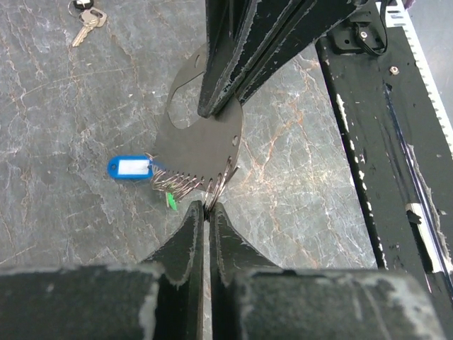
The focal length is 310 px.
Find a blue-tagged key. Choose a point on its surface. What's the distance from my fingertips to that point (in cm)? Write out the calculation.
Where the fingertips would meet: pixel (207, 209), depth ≈ 14.9 cm
Blue-tagged key: pixel (130, 166), depth ≈ 28.4 cm
Forward = object depth - fingertip depth = 28.4 - 14.9 = 13.5 cm
Right of the fingertips ≈ -7.3 cm
Down from the fingertips ≈ -2.2 cm
Straight-line distance = √(forward² + right² + down²) = √(13.5² + (-7.3)² + (-2.2)²) = 15.5 cm
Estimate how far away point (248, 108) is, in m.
0.327
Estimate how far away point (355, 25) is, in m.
0.360
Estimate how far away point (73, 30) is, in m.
0.331
